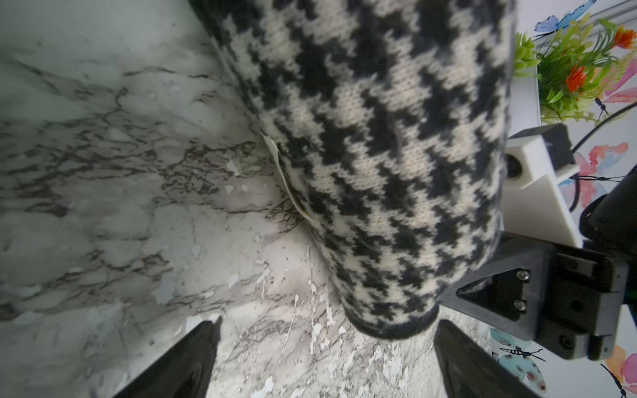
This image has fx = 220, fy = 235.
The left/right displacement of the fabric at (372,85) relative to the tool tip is 0.014 m to the right.
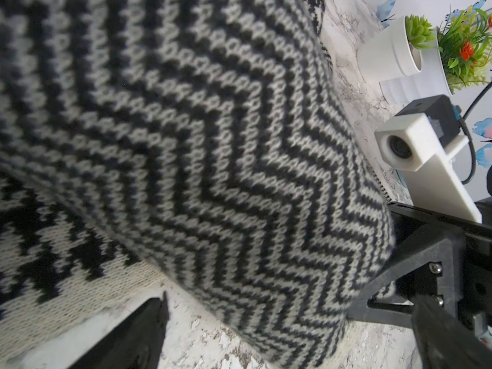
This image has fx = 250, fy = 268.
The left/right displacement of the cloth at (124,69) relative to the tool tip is 0.038 m to the left.
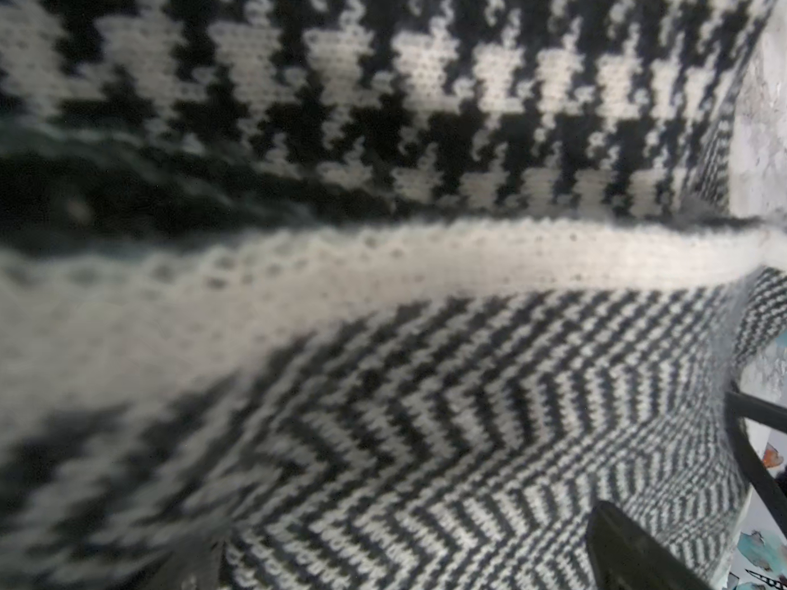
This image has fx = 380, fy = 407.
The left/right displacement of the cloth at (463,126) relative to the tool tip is 0.016 m to the right.
